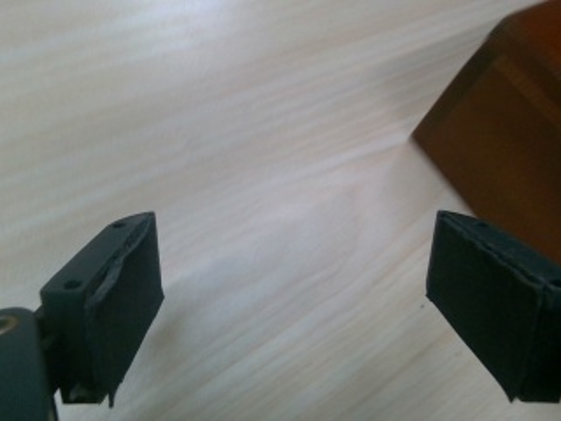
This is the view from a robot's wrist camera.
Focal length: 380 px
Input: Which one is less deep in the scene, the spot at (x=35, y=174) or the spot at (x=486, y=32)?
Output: the spot at (x=35, y=174)
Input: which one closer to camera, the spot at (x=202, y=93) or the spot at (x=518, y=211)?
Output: the spot at (x=518, y=211)
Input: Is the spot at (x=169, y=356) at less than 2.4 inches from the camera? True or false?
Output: false
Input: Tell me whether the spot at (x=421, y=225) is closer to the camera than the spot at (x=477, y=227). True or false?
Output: false
